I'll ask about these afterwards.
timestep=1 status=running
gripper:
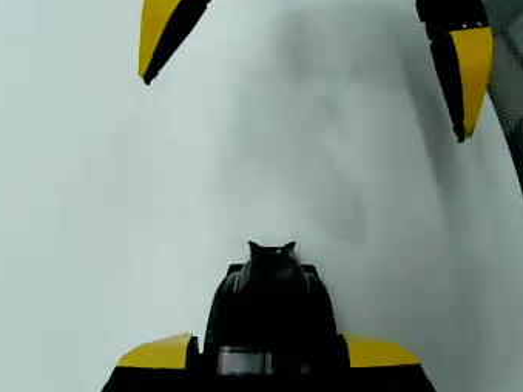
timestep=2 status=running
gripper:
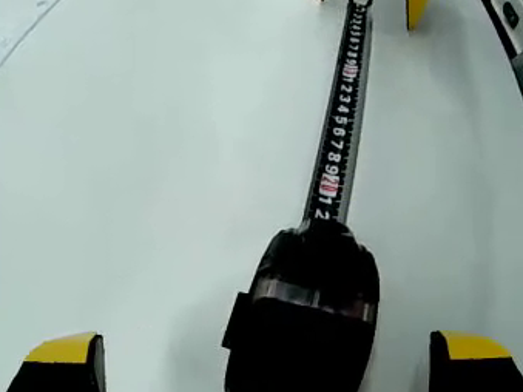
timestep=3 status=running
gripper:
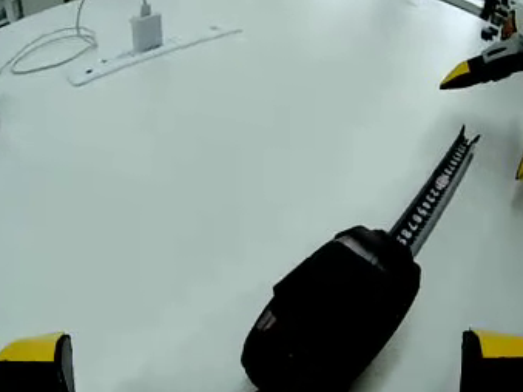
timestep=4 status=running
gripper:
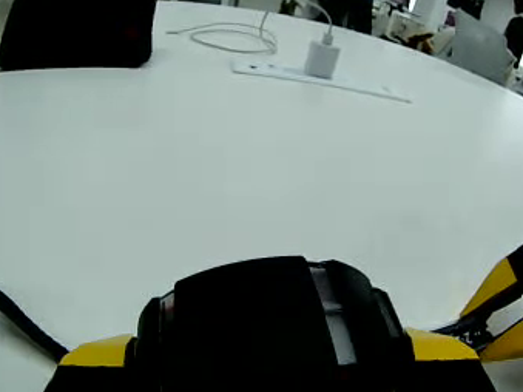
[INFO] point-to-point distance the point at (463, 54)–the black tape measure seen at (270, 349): 69.8 in
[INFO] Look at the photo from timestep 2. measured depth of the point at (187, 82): 9.6 in
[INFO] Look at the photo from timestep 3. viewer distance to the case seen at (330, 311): 4.2 in
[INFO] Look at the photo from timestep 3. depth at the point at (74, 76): 14.4 in
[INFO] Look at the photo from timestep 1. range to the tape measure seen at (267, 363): 3.3 in
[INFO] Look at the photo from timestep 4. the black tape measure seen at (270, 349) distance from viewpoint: 2.7 in
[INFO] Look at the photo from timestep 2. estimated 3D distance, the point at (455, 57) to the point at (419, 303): 9.1 in
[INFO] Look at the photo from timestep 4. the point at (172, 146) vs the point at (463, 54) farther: the point at (463, 54)
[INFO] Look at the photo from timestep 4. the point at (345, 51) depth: 25.4 in
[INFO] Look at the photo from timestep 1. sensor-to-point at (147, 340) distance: 6.5 in
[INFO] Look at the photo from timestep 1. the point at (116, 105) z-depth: 9.0 in
